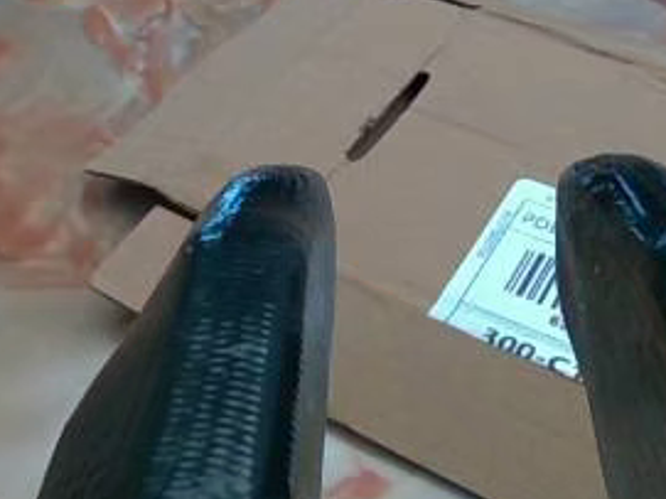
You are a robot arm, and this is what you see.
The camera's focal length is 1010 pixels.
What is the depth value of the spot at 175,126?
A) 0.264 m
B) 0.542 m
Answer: A
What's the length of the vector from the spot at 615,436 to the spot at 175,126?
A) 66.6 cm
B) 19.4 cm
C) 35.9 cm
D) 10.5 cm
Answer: B
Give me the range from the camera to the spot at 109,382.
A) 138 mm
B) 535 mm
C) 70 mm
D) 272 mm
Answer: C
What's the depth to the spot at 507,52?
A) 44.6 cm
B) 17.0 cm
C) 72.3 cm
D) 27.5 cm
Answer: D
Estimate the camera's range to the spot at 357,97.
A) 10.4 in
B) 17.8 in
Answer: A
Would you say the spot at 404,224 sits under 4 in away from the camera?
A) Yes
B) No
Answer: B
